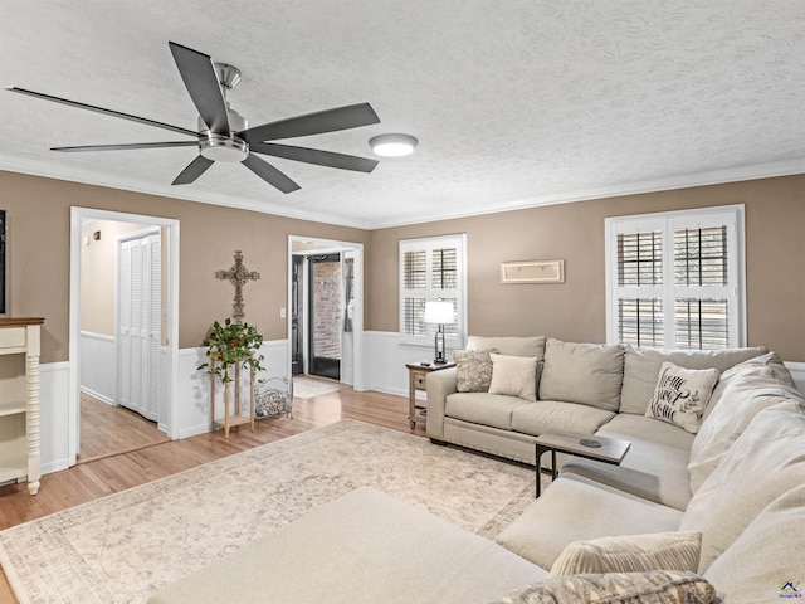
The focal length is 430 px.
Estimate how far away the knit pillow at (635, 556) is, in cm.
102.4
